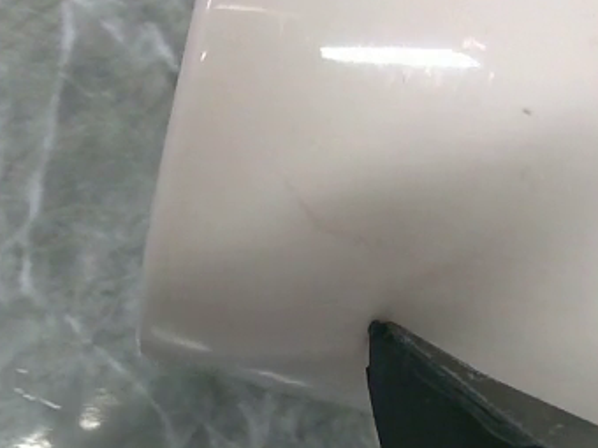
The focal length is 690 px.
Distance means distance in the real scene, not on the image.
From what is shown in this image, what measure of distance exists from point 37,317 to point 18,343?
1.6 cm

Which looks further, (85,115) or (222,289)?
(85,115)

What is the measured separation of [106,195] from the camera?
13.50 inches

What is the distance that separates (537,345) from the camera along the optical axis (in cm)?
15.1

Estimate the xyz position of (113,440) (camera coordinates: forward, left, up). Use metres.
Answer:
(0.313, 0.087, -0.102)

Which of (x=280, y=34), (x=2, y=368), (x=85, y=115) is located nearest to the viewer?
(x=280, y=34)

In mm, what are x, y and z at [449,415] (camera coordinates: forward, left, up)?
(106, -22, -29)

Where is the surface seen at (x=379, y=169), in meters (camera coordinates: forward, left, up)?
(0.139, -0.015, 0.011)

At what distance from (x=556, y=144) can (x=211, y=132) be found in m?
0.065

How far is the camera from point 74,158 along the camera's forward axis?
0.344 m

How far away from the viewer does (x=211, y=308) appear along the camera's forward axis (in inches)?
6.01

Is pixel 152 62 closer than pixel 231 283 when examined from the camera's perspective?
No

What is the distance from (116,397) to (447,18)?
24.9 cm

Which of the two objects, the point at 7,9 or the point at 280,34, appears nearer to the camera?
the point at 280,34

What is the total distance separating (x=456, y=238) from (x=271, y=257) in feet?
0.123

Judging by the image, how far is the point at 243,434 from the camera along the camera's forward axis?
0.328 meters

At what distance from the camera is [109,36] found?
367 millimetres

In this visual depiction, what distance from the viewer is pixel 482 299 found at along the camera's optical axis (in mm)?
150

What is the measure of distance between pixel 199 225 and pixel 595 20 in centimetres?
8.3

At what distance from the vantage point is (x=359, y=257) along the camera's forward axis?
0.480ft

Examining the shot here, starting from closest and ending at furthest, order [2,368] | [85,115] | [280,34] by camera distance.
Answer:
[280,34] → [2,368] → [85,115]

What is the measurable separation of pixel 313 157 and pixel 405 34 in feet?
0.092

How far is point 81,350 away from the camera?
1.049ft
